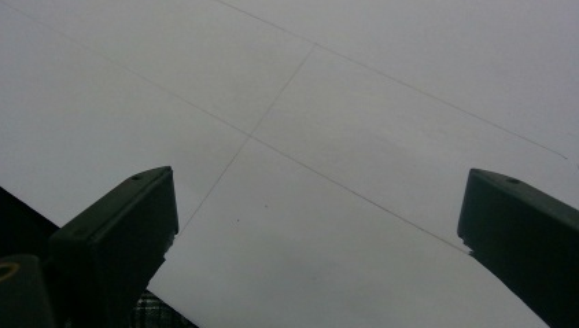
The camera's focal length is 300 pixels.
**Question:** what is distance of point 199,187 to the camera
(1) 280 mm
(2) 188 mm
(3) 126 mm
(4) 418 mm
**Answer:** 2

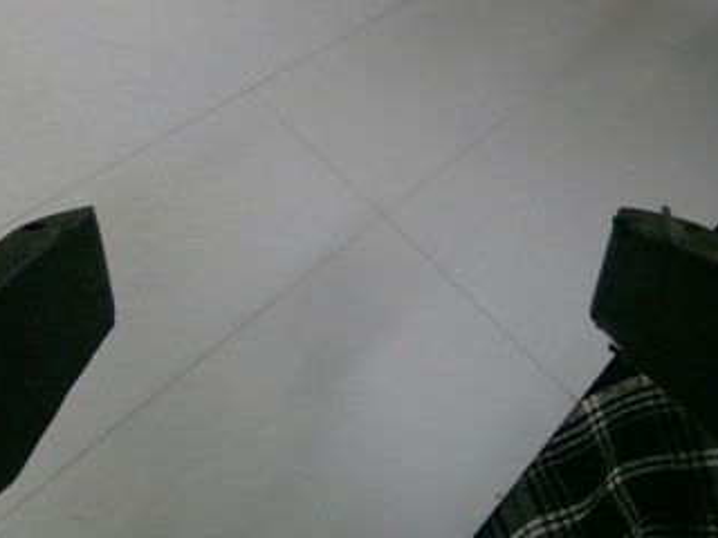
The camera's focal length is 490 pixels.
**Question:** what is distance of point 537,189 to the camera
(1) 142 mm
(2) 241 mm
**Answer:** 2

